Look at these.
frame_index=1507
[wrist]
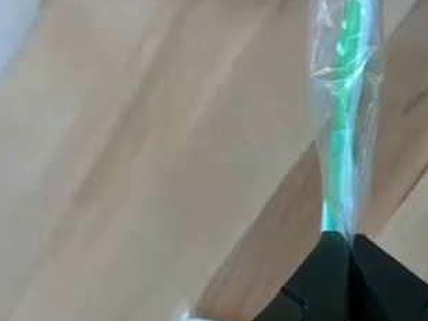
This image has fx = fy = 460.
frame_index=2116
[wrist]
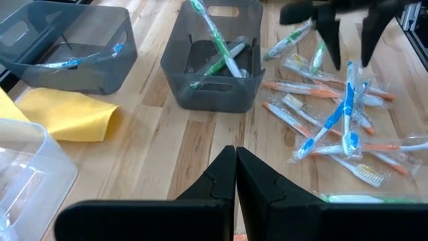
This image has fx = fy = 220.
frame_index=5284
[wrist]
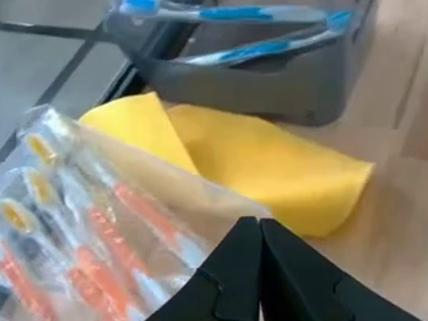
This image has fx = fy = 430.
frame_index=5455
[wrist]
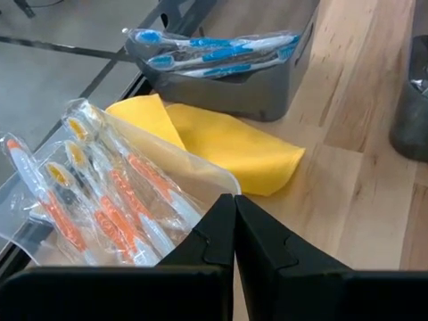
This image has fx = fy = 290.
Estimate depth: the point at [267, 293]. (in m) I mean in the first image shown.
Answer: 0.189 metres
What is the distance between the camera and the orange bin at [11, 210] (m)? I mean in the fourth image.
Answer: 0.249 metres
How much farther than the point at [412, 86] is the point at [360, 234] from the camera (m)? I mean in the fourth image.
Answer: 0.032 metres
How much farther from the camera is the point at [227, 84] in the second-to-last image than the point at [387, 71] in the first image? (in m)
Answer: 0.162 metres
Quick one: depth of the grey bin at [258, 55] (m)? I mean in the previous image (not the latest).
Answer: 0.374 metres
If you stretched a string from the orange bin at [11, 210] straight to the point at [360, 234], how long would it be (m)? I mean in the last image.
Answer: 0.302 metres
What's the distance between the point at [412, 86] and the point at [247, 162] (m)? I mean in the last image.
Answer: 0.138 metres
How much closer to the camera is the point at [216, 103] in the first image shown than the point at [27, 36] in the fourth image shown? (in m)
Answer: 2.410 metres
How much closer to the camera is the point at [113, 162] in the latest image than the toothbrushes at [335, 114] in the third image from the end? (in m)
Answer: 0.048 metres
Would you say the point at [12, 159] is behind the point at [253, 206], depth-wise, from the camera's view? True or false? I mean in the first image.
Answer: true
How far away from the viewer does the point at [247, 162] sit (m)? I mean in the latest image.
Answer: 0.266 metres
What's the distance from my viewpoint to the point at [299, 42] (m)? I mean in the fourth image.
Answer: 0.292 metres
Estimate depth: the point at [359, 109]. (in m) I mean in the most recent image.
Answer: 0.309 metres
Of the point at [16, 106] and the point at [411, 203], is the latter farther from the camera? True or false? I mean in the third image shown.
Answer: false
